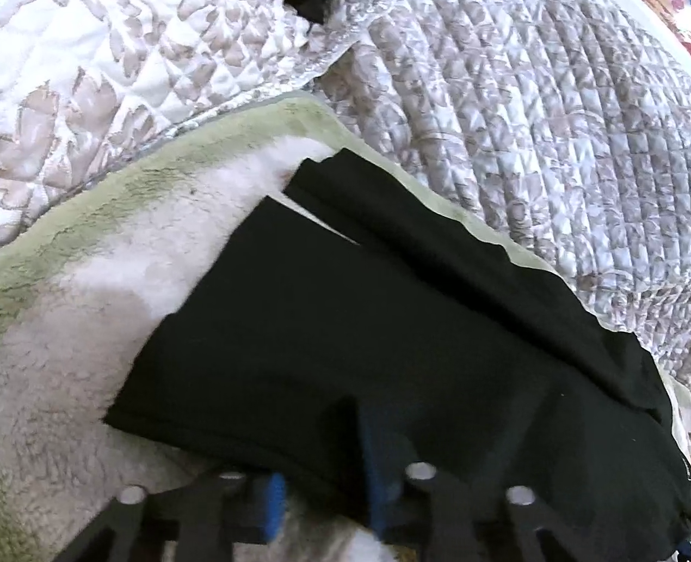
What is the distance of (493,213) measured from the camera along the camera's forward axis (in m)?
0.395

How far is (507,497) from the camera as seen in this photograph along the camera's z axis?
0.060 metres

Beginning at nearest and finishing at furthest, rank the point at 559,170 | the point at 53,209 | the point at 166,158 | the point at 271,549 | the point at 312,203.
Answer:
the point at 271,549
the point at 53,209
the point at 166,158
the point at 312,203
the point at 559,170

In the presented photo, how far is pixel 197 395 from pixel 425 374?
101 millimetres

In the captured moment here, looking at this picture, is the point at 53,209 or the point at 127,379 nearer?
the point at 127,379

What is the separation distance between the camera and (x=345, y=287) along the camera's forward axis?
16.1 cm

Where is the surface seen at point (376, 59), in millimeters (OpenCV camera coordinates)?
(40, -259, 328)

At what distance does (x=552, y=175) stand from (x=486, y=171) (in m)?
0.097

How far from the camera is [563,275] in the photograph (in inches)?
16.00

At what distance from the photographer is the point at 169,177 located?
6.09 inches

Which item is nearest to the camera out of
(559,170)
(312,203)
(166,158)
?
(166,158)

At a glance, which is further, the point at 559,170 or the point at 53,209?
the point at 559,170

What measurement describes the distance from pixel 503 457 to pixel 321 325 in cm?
10.9

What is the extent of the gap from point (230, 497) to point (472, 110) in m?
0.420

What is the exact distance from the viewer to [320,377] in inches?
4.70

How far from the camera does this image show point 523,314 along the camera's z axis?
0.205 meters

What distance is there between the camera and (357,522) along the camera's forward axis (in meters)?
0.089

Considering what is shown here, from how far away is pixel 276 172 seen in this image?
212mm

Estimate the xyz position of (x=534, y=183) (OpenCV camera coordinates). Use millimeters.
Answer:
(240, -130, 366)

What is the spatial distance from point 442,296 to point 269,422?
0.443 feet

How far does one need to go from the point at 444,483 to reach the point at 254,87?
0.323 m

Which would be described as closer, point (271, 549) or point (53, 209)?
point (271, 549)

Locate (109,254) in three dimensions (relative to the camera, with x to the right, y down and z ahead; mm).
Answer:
(-97, -14, 113)
